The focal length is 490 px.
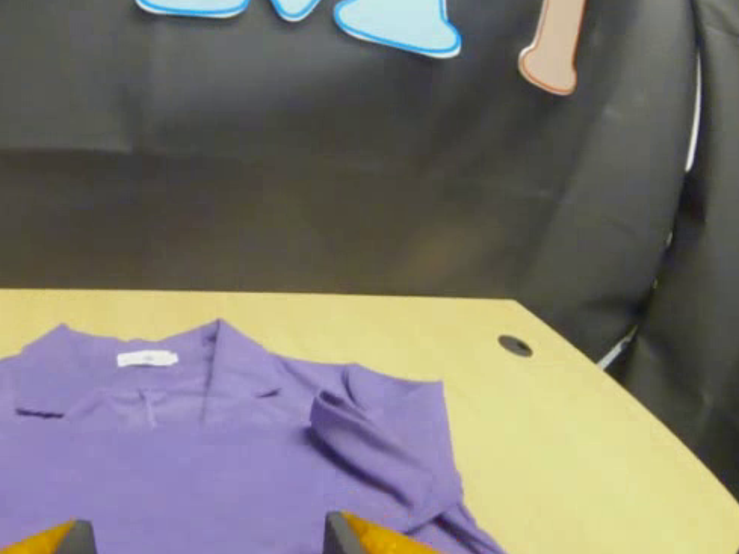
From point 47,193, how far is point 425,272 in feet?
1.75

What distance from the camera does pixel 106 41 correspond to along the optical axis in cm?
41.1

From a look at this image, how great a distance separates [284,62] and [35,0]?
11.65 inches

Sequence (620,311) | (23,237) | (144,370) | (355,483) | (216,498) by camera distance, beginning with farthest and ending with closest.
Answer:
(620,311) > (23,237) > (144,370) > (355,483) > (216,498)

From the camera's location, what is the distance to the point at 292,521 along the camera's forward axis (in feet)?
0.90

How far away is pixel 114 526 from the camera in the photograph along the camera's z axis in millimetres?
214

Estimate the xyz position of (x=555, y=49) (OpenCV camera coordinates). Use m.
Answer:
(0.313, -0.386, 0.623)

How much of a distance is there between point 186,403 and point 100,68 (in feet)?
1.34

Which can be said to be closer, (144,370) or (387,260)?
(144,370)

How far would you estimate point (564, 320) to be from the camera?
0.88 meters

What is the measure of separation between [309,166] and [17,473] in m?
0.48

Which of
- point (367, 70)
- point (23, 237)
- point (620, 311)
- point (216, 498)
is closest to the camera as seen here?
point (216, 498)

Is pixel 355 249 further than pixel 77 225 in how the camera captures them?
Yes

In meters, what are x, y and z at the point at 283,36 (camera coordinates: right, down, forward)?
(-0.072, -0.303, 0.472)

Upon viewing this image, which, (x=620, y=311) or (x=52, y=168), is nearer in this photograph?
(x=52, y=168)

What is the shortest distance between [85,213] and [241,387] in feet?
0.97

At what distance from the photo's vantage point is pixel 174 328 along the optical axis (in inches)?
19.14

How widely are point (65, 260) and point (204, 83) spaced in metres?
0.29

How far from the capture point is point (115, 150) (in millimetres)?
460

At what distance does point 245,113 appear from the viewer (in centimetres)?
50.3

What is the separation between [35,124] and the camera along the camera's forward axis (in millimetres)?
409

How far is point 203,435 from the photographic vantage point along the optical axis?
32.2cm

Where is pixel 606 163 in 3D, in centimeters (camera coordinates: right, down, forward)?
(43.4, -22.7, 76.2)
